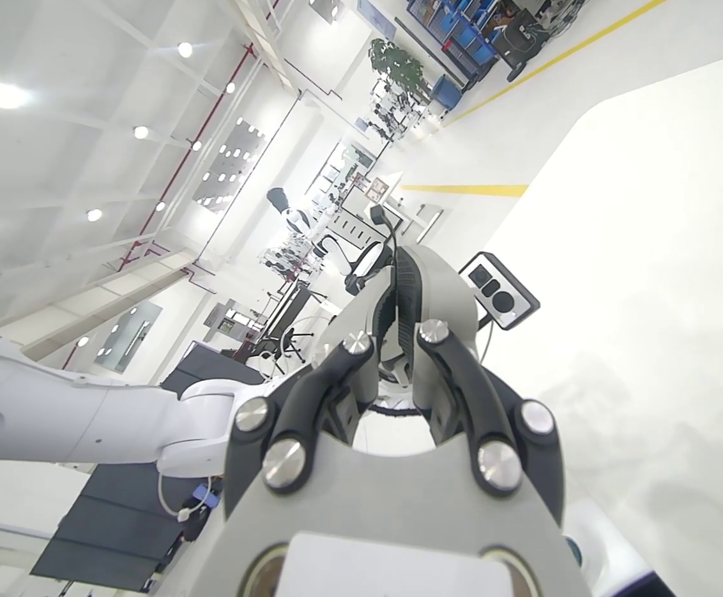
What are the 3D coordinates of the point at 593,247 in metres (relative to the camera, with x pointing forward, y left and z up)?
(0.380, -0.349, 0.077)

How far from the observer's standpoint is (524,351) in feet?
1.344

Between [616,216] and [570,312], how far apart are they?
0.538 ft

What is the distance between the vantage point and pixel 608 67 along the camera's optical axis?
4.950ft

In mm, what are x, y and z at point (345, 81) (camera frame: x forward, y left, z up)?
(5391, 313, 4482)

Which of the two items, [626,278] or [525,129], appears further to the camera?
[525,129]

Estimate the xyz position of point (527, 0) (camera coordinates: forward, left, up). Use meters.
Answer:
(2.386, -1.714, 3.094)

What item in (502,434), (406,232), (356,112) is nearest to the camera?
(502,434)

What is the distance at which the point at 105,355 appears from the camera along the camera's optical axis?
6.359 meters

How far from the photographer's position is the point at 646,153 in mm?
365

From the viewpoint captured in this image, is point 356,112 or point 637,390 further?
point 356,112

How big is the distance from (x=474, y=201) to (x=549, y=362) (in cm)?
224.4

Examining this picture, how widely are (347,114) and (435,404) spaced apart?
22.549ft

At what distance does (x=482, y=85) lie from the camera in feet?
11.770

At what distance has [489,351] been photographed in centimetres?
46.9

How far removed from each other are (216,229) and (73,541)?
5012 millimetres

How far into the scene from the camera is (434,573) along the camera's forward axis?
0.161 ft

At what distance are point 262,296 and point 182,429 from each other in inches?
264.10

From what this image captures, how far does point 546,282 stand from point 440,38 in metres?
4.849

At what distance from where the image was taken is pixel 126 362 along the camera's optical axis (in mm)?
6439

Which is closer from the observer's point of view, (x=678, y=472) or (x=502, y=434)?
(x=502, y=434)

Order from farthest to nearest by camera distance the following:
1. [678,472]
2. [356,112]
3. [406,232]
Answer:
[356,112], [406,232], [678,472]

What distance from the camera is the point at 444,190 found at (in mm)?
3003
